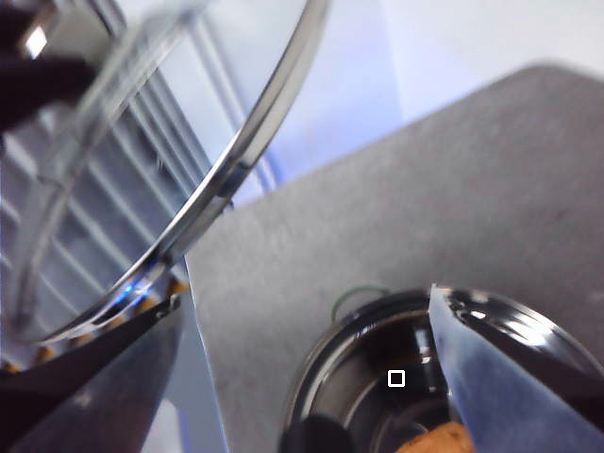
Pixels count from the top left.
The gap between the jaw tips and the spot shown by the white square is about 0.323 metres.
